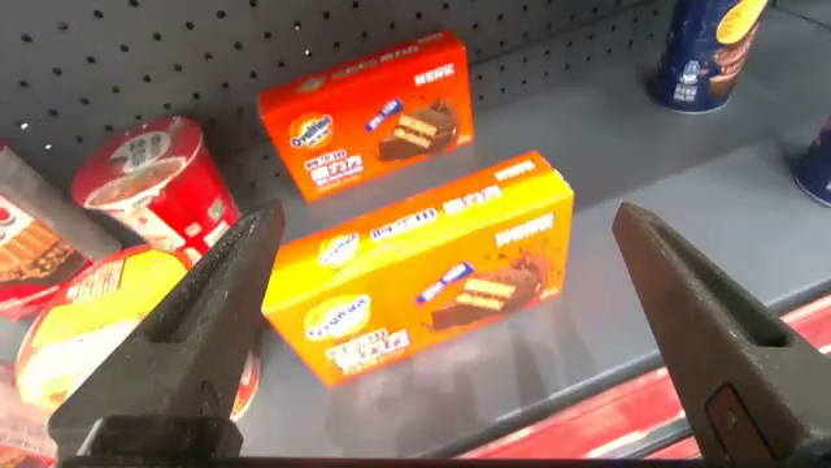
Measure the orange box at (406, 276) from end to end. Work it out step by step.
Real span ≈ 17.1 cm
Edge pixels: (274, 327), (571, 215)
Apparent span = √((571 - 274)² + (327 - 215)²) = 317 px
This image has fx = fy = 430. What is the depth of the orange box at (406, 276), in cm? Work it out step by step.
Distance = focal length · real span / apparent span = 430 · 17.1 / 317 = 23.2 cm
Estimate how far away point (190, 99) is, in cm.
34.8
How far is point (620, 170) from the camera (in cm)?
36.2
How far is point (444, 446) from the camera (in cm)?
25.3
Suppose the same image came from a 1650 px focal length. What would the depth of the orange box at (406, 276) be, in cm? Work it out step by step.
Distance = focal length · real span / apparent span = 1650 · 17.1 / 317 = 89.0 cm
